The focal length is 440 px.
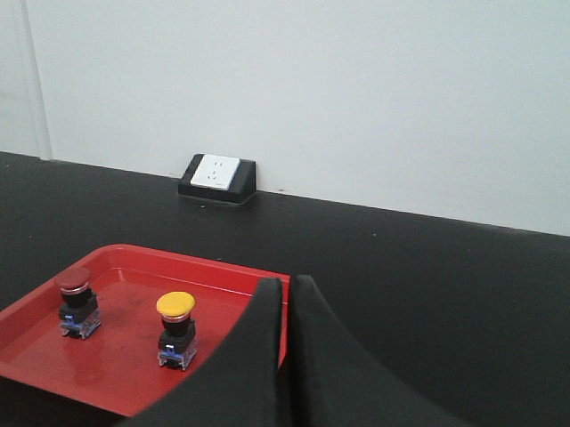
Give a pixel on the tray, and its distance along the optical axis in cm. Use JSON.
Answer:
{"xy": [179, 260], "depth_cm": 63.1}

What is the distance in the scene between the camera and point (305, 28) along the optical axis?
828 mm

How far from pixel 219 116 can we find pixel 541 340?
70.7cm

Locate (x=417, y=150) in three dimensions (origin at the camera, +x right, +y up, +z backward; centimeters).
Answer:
(25.6, 9.3, -84.8)

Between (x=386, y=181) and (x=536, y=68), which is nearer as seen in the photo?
(x=536, y=68)

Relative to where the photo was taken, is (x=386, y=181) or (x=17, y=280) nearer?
(x=17, y=280)

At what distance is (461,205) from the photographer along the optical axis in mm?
859

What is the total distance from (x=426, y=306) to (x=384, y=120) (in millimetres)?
386

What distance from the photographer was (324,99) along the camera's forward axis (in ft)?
2.843

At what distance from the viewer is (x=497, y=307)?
0.605m

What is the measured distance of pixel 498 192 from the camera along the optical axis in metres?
0.830

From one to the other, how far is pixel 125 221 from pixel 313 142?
39.8cm

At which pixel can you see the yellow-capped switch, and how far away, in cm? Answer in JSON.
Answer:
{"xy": [176, 328], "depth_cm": 46.0}

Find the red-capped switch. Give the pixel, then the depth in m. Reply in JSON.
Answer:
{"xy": [77, 303], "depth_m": 0.502}

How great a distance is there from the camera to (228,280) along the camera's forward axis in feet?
2.008

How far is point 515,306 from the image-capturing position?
609mm

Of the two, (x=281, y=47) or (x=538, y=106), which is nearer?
(x=538, y=106)

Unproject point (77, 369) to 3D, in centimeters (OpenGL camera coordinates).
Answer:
(-21.8, -18.1, -47.1)

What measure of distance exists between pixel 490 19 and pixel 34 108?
1.032m

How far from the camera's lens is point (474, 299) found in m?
0.621

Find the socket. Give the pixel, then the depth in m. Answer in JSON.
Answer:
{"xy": [218, 178], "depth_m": 0.928}
